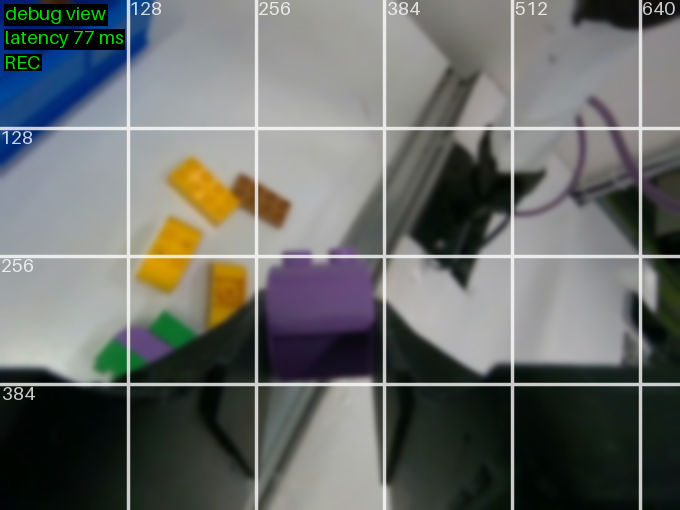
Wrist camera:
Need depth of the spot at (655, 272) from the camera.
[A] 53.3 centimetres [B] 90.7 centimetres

B

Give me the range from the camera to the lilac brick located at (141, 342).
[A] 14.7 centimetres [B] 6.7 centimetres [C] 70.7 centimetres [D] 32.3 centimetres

D

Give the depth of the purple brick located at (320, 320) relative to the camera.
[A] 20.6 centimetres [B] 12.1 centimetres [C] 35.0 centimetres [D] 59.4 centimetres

B

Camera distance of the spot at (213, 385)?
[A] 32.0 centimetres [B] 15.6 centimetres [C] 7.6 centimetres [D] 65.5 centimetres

C

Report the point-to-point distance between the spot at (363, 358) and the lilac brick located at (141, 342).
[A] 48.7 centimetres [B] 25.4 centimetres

B

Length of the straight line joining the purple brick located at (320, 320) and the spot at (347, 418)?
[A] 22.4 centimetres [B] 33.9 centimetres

B

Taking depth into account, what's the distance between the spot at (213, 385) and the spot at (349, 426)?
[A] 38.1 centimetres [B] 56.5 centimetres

A

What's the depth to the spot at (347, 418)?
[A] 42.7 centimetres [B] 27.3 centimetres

A

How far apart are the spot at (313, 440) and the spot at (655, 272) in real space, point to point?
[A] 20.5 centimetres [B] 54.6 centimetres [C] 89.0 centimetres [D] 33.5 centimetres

C

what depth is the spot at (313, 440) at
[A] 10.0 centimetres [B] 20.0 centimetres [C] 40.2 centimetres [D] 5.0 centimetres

C

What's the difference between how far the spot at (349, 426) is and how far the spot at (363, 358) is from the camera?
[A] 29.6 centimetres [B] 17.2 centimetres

A

